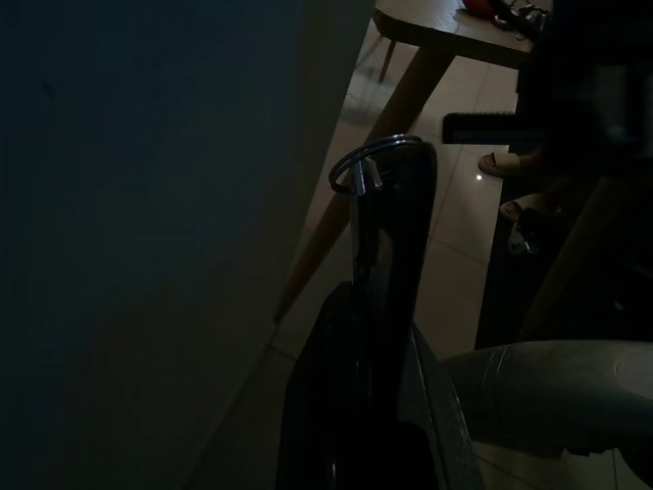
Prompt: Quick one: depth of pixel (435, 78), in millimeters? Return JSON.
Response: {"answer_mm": 502}

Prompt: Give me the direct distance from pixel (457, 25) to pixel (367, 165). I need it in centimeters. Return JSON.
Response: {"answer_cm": 45.9}

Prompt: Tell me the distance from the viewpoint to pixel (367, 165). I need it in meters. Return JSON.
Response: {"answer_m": 0.090}

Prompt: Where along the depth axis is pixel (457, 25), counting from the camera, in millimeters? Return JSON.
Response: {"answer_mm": 461}

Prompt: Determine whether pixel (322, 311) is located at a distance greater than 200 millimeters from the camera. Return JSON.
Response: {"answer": false}

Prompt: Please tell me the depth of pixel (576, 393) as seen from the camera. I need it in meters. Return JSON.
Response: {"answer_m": 0.326}

